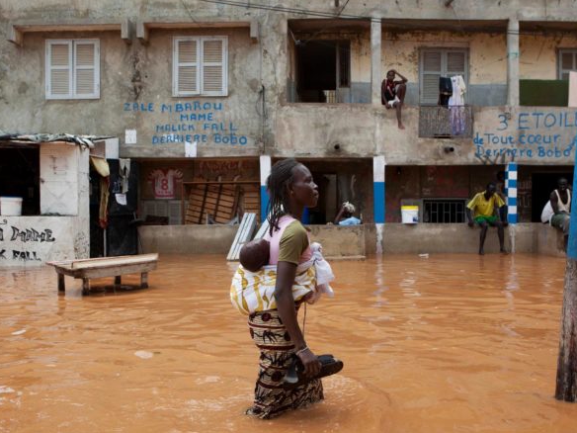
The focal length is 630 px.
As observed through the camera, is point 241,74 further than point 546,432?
Yes

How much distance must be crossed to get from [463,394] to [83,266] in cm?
595

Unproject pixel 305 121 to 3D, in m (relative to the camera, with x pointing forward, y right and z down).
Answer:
(16.83, 0.46, -2.55)

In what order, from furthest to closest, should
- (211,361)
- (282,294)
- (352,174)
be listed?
(352,174)
(211,361)
(282,294)

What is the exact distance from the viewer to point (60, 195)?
1345 cm

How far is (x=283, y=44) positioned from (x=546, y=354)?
43.7 ft

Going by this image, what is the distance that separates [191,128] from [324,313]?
1128 centimetres

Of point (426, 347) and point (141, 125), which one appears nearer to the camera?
point (426, 347)

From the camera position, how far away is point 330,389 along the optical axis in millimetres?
3997

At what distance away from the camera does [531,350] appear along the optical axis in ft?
16.4

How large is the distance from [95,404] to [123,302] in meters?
4.26

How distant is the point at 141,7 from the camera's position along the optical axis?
16700 mm

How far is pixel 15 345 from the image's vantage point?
541 cm

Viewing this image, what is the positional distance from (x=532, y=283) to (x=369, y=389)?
20.3 ft

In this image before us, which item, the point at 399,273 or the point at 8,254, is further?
the point at 8,254

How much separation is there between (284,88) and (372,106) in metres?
2.43

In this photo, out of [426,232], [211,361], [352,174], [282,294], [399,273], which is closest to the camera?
[282,294]

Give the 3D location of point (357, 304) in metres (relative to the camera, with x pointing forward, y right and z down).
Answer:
(7.40, 0.81, 1.04)

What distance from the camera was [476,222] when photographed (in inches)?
616

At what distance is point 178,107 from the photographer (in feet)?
56.1

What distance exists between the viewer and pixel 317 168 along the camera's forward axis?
19247 mm

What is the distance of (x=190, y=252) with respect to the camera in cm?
1604

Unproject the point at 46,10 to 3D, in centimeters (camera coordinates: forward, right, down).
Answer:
(1683, -646, -551)
